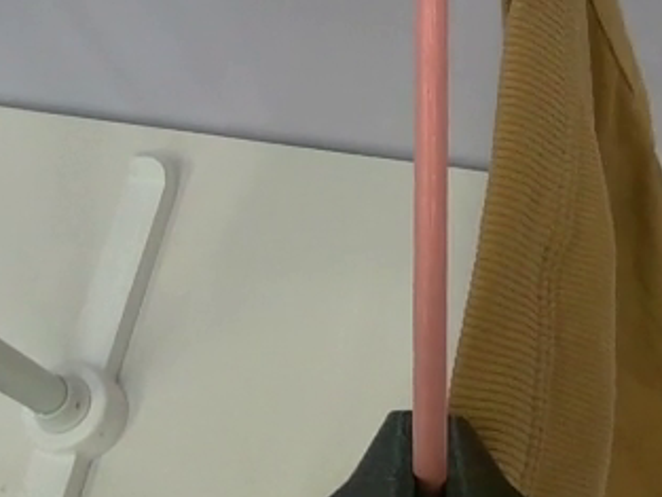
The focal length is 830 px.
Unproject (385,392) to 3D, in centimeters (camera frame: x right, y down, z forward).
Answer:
(3.5, 9.0, 51.3)

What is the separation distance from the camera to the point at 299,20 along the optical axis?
1.612 feet

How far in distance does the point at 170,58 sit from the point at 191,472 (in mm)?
267

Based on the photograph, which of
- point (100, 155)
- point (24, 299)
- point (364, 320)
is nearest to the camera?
point (364, 320)

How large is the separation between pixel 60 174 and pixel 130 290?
13.1 centimetres

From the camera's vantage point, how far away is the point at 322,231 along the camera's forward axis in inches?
22.80

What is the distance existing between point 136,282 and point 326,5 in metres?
0.23

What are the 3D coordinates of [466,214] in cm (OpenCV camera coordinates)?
(9.2, -2.3, 55.7)

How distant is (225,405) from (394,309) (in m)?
0.12

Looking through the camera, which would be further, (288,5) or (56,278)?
(56,278)

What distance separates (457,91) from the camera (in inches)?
20.00

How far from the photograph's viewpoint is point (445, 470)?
11.5cm

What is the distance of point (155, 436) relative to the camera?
1.749 ft

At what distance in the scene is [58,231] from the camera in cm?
62.6

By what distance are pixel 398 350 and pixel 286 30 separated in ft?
0.67

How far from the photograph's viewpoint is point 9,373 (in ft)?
1.51

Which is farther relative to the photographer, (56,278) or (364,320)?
(56,278)

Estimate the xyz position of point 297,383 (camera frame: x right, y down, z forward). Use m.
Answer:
(-0.021, 0.086, 0.529)

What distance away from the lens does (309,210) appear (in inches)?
23.18

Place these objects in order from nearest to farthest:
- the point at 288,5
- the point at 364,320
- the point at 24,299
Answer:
the point at 288,5 → the point at 364,320 → the point at 24,299

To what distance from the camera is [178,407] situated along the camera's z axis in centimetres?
53.9

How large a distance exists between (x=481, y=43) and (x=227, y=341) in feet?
0.81
